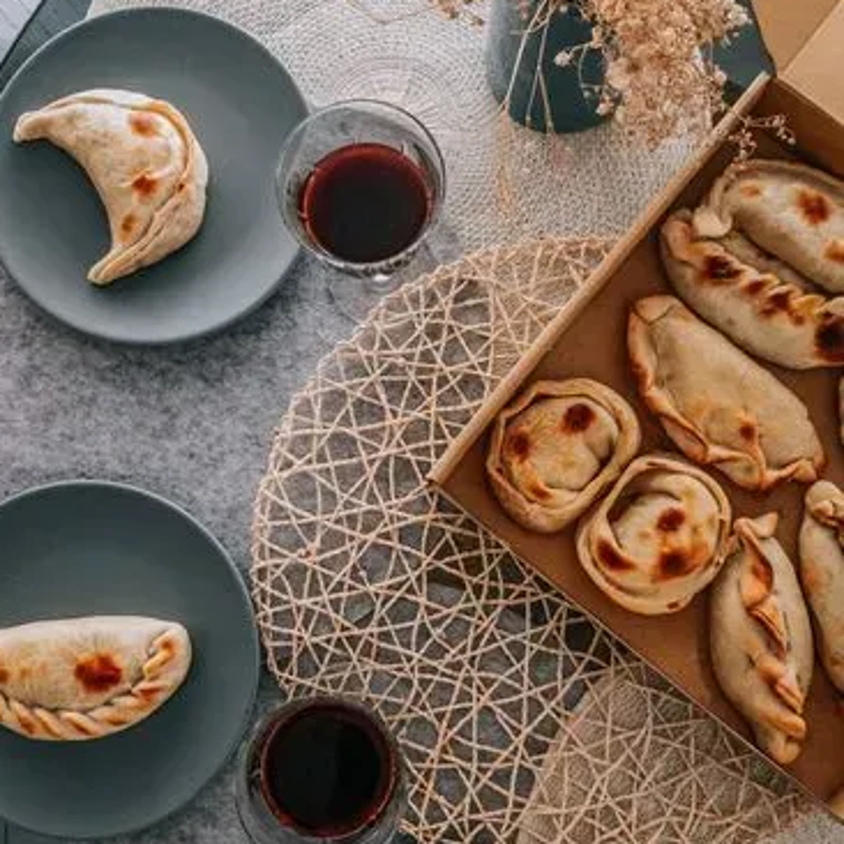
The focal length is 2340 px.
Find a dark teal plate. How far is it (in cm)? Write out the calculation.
Position in the image: (86, 579)
Opposite edges: (86, 483), (91, 838)
Span in the image = sqrt((91 - 86)^2 + (838 - 483)^2) = 355 px
Real span: about 19.6 cm
Depth = focal length * real span / span in the image = 2340 * 19.6 / 355 = 129.2 cm
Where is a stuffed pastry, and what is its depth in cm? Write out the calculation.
Position in the image: (764, 639)
Opposite edges: (748, 520), (780, 762)
Span in the image = sqrt((780 - 748)^2 + (762 - 520)^2) = 244 px
Real span: about 13.0 cm
Depth = focal length * real span / span in the image = 2340 * 13.0 / 244 = 124.7 cm
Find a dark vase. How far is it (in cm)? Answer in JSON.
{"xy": [538, 65], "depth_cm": 127.7}
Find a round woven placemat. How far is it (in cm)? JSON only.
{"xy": [478, 614], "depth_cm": 129.9}
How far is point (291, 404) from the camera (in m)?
1.317
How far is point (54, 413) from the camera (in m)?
1.333
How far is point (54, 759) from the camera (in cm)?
129.2
